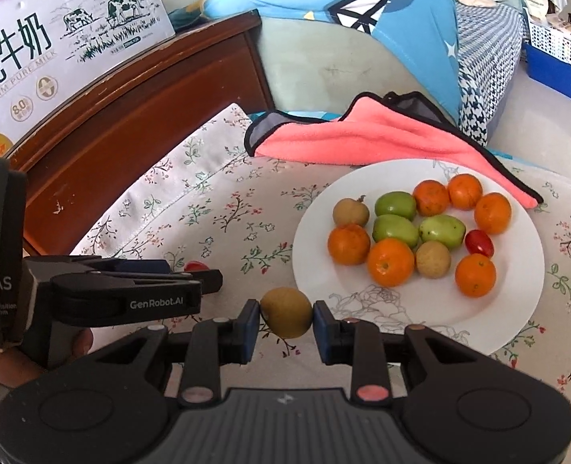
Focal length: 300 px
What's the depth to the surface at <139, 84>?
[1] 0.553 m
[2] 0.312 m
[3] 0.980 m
[2] 0.312 m
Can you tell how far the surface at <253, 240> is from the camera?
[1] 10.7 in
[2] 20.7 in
[1] 10.7 in
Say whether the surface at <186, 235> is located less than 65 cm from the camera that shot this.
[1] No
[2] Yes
[2] Yes
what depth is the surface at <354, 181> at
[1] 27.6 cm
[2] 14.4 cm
[1] 27.6 cm
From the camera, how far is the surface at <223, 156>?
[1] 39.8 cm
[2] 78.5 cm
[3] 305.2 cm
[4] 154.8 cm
[1] 39.8 cm
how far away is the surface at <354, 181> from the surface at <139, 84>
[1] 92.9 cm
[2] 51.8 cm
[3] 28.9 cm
[3] 28.9 cm
